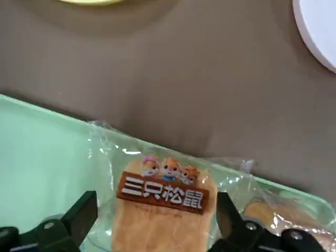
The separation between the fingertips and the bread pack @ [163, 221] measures 19 mm.
